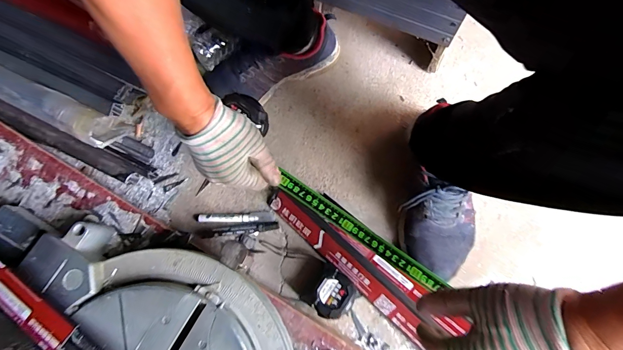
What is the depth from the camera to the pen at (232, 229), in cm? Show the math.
Edges: (196, 234), (279, 225)
Real size across the line of sight ≈ 13.6 cm
Size in pixels = √((279 - 196)² + (234 - 225)²) = 83 px
Focal length ≈ 350 px
Depth = focal length × real size / size in pixels = 350 × 13.6 / 83 = 57.3 cm
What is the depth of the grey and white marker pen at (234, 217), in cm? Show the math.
Edges: (194, 218), (274, 216)
Real size across the line of sight ≈ 13.3 cm
Size in pixels = √((274 - 194)² + (218 - 216)²) = 80 px
Depth = focal length × real size / size in pixels = 350 × 13.3 / 80 = 58.2 cm
